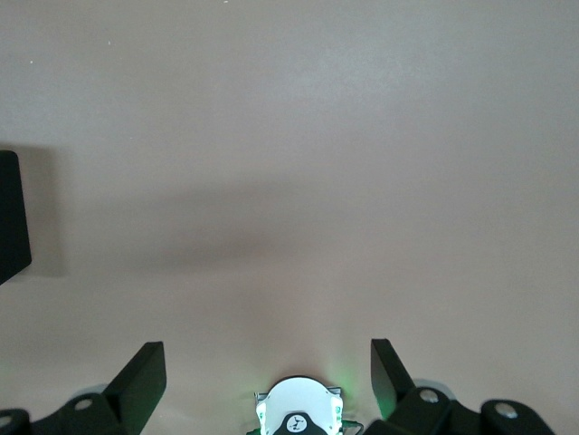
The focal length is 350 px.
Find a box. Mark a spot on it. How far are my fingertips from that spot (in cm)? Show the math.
Where the fingertips would meet: at (268, 346), depth ≈ 16.4 cm
Box: at (10, 217), depth ≈ 61.4 cm
Ahead = object depth - fingertip depth = 61.4 - 16.4 = 45.0 cm
Right of the fingertips ≈ -48.8 cm
Down from the fingertips ≈ -6.1 cm
Total distance = √(ahead² + right² + down²) = √(45.0² + (-48.8)² + (-6.1)²) = 66.7 cm
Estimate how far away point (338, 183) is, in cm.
63.7
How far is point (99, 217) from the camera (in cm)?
66.1
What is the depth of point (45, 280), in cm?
69.9
